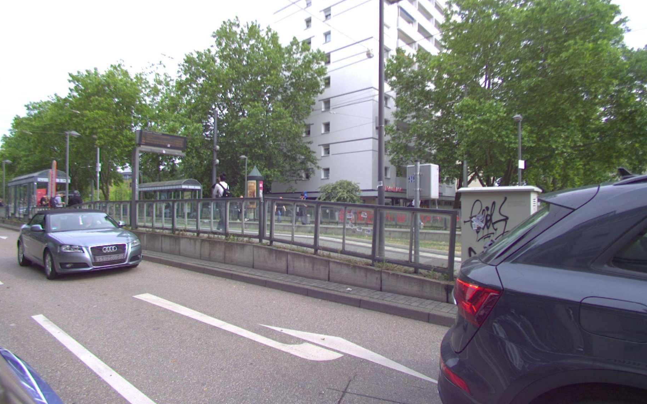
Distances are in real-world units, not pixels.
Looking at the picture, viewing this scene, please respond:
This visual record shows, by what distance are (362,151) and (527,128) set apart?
1787cm

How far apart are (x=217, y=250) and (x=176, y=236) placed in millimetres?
1931

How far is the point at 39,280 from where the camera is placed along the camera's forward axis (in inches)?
276

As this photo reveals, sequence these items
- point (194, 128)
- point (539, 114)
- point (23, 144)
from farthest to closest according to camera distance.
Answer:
point (23, 144)
point (194, 128)
point (539, 114)

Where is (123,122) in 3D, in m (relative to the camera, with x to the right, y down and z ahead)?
(-22.85, -8.89, 39.79)

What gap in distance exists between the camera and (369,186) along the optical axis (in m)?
39.6

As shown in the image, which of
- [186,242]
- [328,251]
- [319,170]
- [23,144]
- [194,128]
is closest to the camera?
[328,251]

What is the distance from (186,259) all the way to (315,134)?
123 ft

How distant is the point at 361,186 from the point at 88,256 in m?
34.6

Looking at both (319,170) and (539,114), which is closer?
(539,114)

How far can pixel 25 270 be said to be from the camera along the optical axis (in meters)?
8.07

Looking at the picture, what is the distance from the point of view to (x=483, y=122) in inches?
977

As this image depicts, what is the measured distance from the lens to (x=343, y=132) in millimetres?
41973

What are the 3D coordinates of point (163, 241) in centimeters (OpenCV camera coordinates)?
(-442, 105, 966)

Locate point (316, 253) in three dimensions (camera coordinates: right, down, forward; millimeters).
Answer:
(-120, 891, 6312)

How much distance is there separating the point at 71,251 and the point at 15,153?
69924mm

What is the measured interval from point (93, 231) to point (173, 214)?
7.05 feet

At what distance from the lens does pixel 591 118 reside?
2761 cm

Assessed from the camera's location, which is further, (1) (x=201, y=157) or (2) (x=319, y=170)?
(2) (x=319, y=170)

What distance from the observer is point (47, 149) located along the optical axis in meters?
59.4

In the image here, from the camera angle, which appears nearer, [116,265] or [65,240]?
[65,240]

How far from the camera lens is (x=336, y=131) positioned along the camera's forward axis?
140ft

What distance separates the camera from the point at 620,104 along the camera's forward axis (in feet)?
88.2
